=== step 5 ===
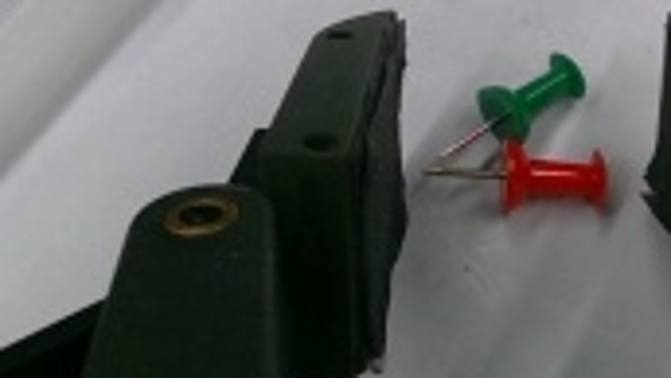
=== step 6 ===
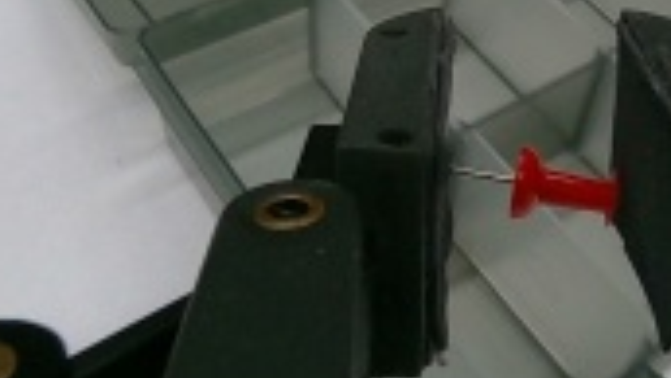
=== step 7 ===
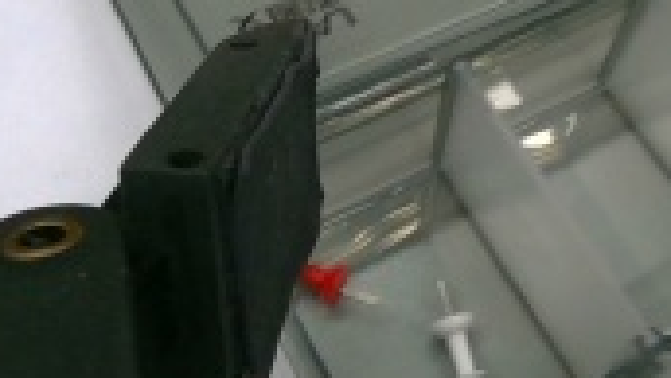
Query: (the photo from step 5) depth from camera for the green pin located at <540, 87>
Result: Somewhere near 111 mm.
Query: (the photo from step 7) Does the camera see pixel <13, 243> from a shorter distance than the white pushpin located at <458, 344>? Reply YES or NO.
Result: YES.
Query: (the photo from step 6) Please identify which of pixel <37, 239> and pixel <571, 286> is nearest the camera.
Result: Pixel <571, 286> is nearer.
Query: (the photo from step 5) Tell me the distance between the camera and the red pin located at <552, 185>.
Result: About 106 mm from the camera.
